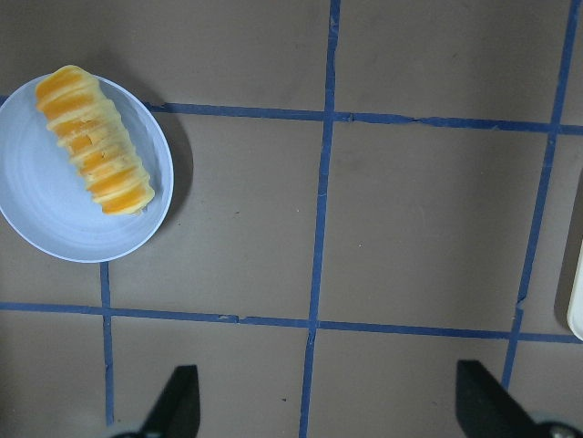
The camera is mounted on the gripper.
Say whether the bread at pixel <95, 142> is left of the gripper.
yes

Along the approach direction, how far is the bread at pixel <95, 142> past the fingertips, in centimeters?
Close to 25.9 centimeters.

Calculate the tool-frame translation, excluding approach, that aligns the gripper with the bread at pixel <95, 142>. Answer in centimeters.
You'd move 20.5 centimeters to the left and 10.9 centimeters up.

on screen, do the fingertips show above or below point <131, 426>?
The fingertips appear above point <131, 426> in the frame.

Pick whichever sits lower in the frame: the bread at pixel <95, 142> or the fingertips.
In the frame, the fingertips appear lower than the bread at pixel <95, 142>.

